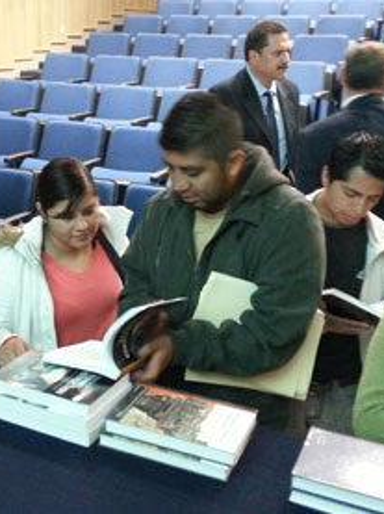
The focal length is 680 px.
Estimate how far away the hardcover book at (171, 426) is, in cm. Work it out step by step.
Edge pixels: (116, 406), (248, 442)
True size ≈ 23.0 cm
Apparent size = √((248 − 116)² + (442 − 406)²) = 137 px
Distance from the camera = focal length × true size ÷ apparent size = 680 × 23.0 ÷ 137 = 114.2 cm
